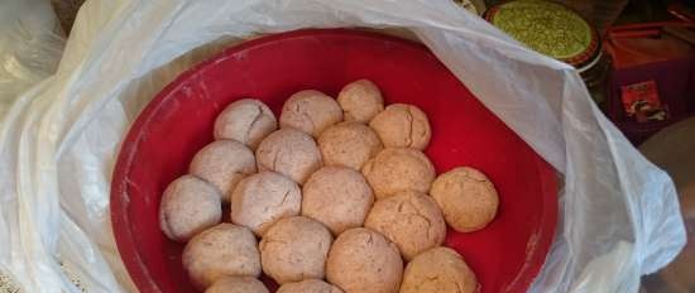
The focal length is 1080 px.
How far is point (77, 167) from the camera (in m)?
0.82
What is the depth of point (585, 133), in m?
0.78
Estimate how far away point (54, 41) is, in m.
0.97
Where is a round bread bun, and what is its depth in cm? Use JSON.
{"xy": [408, 222], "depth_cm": 82.6}
